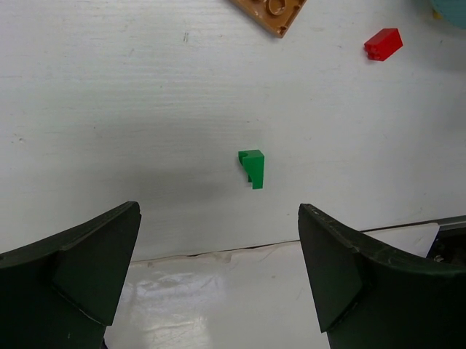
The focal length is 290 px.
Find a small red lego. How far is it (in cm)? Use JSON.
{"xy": [386, 43], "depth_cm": 22.3}
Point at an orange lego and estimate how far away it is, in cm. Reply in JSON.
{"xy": [275, 14], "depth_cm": 20.0}
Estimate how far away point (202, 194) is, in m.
0.26
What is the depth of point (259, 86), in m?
0.23
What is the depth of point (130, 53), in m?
0.20
